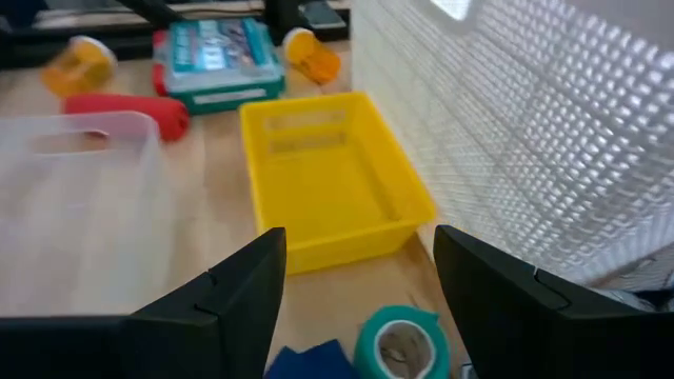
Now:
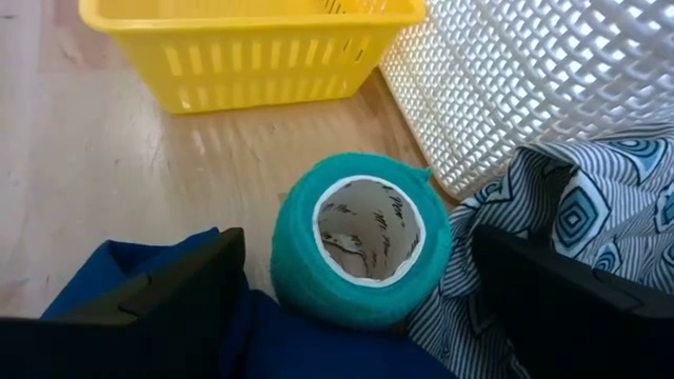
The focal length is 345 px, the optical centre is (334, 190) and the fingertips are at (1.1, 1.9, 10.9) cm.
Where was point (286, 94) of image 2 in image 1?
[357, 256]
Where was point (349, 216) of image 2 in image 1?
[395, 339]
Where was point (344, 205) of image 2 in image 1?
[393, 333]
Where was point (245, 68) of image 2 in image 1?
[337, 252]
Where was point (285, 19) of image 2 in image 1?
[362, 231]
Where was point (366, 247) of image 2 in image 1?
[408, 358]
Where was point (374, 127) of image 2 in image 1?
[414, 271]
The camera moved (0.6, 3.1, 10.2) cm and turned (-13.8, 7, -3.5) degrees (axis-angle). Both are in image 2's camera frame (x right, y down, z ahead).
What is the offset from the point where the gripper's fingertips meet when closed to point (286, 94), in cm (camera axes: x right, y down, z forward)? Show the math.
In image 1: (357, 256)
Lens distortion: small
Without the rotation = (357, 256) rotated by (13.8, -7, 3.5) degrees = (313, 172)
Shift in y = 172 - 94 = 78 px
Pixels from centre = 172 - 190 = -18 px
Depth = (focal length * move down - pixels from centre * move ahead) / shift = (345 * 3.1 - (-18) * 10.2) / 78 = (1069.5 - (-183.6)) / 78 = 1253.1 / 78 = 16.1 cm
Right of the camera = (x - centre x) * depth / focal length = (286 - 334) * 16.1 / 345 = -2.2 cm
Down from the camera = (y - centre y) * depth / focal length = (94 - 190) * 16.1 / 345 = -4.5 cm
From the fingertips = (right, down, depth) - fingertips = (-2.2, -4.5, 16.1) - (1.1, 1.9, 10.9) = (-3.3, -6.4, 5.2) cm
Between the fingers? no
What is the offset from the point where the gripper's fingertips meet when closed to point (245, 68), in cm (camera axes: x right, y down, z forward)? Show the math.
In image 1: (337, 252)
Lens distortion: small
Without the rotation = (337, 252) rotated by (13.8, -7, 3.5) degrees = (294, 167)
Shift in y = 167 - 68 = 99 px
Pixels from centre = 167 - 190 = -23 px
Depth = (focal length * move down - pixels from centre * move ahead) / shift = (345 * 3.1 - (-23) * 10.2) / 99 = (1069.5 - (-234.6)) / 99 = 1304.1 / 99 = 13.2 cm
Right of the camera = (x - centre x) * depth / focal length = (245 - 334) * 13.2 / 345 = -3.4 cm
Down from the camera = (y - centre y) * depth / focal length = (68 - 190) * 13.2 / 345 = -4.7 cm
From the fingertips = (right, down, depth) - fingertips = (-3.4, -4.7, 13.2) - (1.1, 1.9, 10.9) = (-4.5, -6.6, 2.3) cm
Between the fingers? no
